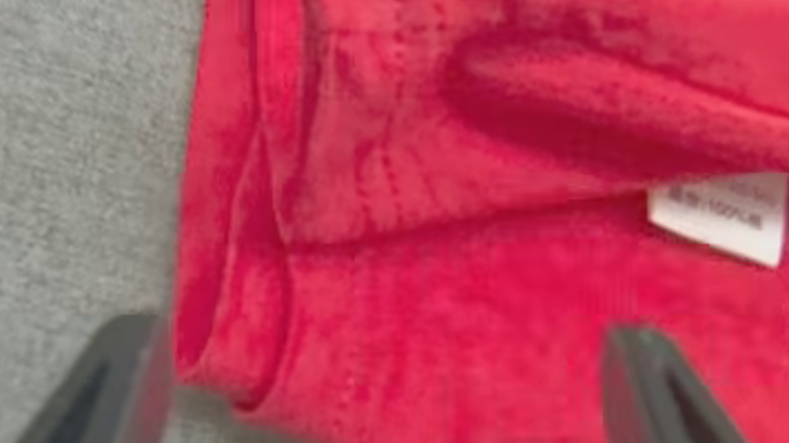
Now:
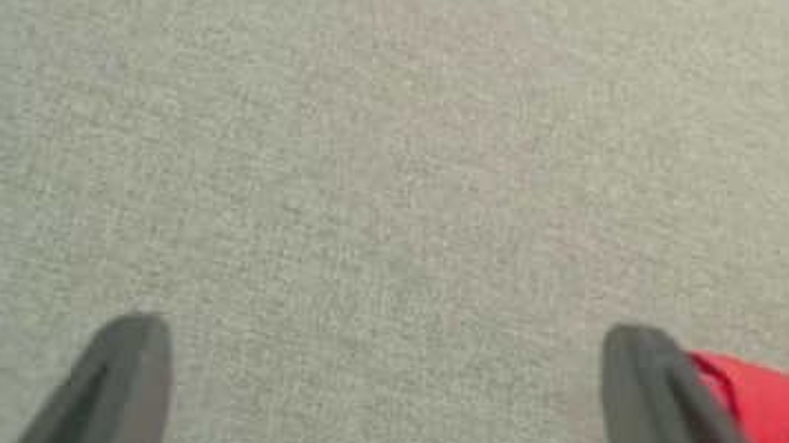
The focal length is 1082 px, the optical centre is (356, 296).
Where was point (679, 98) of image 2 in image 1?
out of view
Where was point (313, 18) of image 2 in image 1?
out of view
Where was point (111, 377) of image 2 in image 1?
on the gripper
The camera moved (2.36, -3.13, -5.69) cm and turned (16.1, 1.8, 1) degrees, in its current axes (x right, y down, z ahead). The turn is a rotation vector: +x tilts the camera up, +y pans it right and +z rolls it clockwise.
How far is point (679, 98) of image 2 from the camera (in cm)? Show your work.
Match in image 1: out of view, so can't triangulate
Estimated depth ≈ 39.7 cm
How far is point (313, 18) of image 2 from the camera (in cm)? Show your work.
Match in image 1: out of view, so can't triangulate
Estimated depth ≈ 34.8 cm
